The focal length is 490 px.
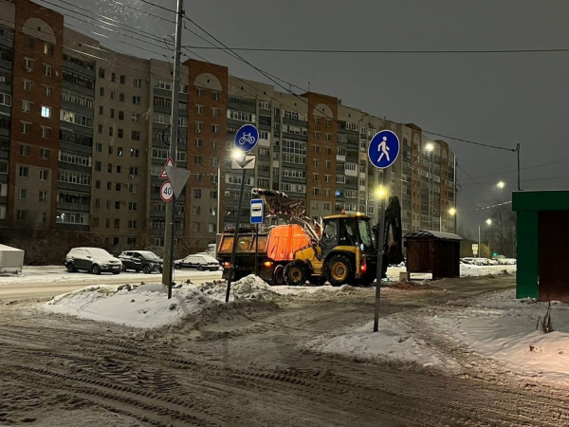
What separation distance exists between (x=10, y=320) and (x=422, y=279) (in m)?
20.8

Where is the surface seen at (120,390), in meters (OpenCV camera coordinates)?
(-1.79, 1.95, 5.54)

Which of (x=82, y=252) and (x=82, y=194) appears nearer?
(x=82, y=252)

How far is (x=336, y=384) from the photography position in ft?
19.0

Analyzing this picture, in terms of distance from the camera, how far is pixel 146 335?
900 cm

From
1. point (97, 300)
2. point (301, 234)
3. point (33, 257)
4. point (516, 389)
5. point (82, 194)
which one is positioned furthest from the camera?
point (82, 194)

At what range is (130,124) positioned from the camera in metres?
66.4

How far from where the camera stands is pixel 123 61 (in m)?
65.8

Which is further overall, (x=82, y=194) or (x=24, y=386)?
(x=82, y=194)

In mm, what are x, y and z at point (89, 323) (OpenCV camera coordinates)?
(-4107, 2316, 10684)

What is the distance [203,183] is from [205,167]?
221 cm

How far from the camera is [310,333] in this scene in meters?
9.38

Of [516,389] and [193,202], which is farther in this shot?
[193,202]

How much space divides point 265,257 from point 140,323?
10.5 meters

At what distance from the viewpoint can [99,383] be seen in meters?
5.83

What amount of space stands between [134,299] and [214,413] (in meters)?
7.84

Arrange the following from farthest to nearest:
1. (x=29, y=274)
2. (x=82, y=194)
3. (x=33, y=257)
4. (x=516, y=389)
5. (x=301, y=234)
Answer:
(x=82, y=194), (x=33, y=257), (x=29, y=274), (x=301, y=234), (x=516, y=389)

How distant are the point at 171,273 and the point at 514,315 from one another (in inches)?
314

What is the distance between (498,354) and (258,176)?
67698 millimetres

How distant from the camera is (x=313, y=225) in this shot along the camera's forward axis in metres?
20.9

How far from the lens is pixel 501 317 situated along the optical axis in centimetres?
1046

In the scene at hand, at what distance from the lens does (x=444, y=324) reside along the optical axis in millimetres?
10023

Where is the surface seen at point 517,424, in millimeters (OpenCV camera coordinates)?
(2139, 1939, 4429)
